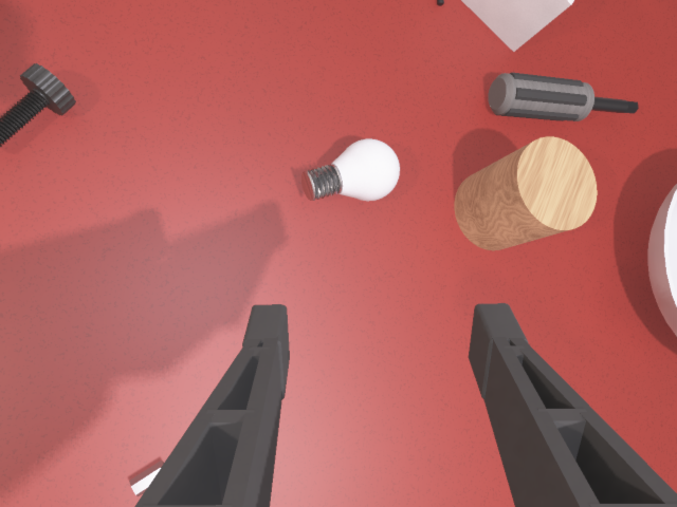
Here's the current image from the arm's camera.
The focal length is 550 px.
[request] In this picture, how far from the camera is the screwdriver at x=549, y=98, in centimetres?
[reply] ~34.1 centimetres
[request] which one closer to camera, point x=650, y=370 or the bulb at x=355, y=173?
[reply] the bulb at x=355, y=173
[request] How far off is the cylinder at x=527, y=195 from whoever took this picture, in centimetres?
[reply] ~27.9 centimetres
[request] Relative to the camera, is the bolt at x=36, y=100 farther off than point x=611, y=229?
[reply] nope
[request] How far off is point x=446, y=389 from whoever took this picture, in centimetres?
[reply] ~31.4 centimetres
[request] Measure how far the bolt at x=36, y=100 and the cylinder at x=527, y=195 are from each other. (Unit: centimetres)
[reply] ~24.3 centimetres
